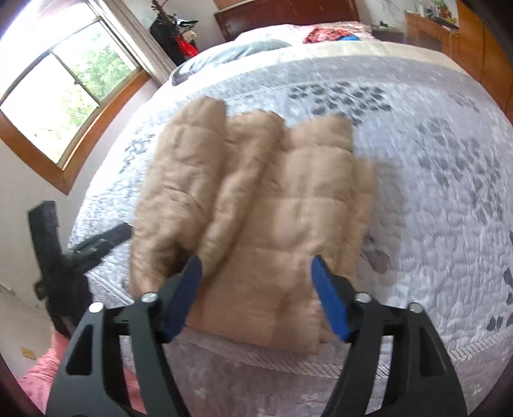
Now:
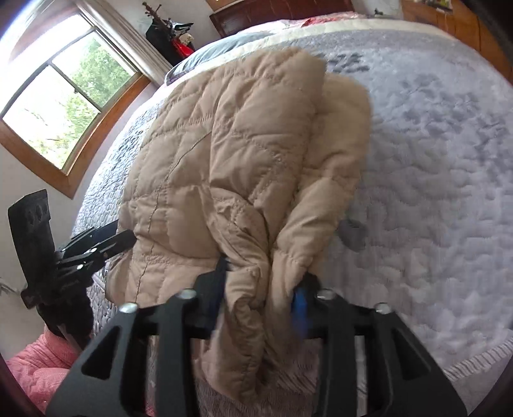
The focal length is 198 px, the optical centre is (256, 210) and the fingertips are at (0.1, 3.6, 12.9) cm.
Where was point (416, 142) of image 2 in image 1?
[426, 188]
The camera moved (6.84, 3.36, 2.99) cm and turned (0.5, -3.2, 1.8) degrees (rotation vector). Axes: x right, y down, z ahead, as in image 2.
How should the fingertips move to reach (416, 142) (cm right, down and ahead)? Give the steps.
In image 1: (426, 188)
Lens distortion: too large to triangulate
Depth ~ 13.8 cm
Right of the camera ~ 15.8 cm
Down from the camera ~ -6.7 cm
From the fingertips = (right, down, depth) - fingertips = (15.8, -6.7, 13.8) - (0.1, 3.6, 12.9) = (15.7, -10.3, 0.9) cm
Would the fingertips close on that exact spot? no
